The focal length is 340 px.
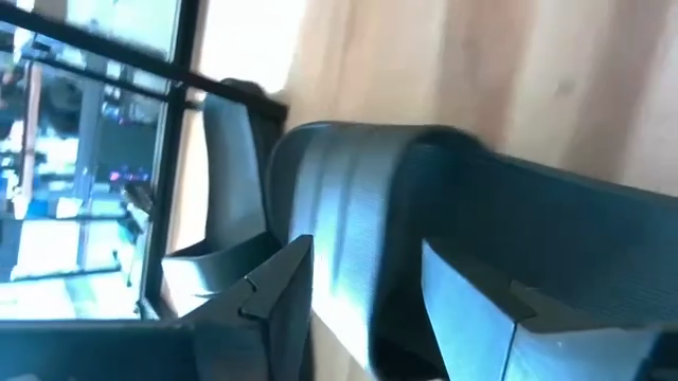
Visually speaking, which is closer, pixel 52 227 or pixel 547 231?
pixel 547 231

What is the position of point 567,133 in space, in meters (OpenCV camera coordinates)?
(0.089, -0.024, 0.135)

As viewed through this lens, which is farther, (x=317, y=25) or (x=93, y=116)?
(x=93, y=116)

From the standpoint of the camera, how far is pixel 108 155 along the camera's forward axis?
102.58 inches

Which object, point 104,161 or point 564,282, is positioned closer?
point 564,282

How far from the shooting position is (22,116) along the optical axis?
7.258 feet

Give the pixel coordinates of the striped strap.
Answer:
(339, 212)

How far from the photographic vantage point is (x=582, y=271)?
0.12 metres

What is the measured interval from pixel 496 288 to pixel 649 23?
120 mm

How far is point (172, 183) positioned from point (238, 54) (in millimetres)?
183

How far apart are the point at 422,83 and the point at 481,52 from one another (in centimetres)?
3.2

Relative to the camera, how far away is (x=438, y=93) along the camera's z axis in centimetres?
17.5

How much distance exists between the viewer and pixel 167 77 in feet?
0.64

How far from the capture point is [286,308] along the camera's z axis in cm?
6.8

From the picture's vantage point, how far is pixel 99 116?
246.1 centimetres

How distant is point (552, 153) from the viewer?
0.14 metres

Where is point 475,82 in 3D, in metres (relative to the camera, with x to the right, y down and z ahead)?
(0.063, -0.053, 0.162)
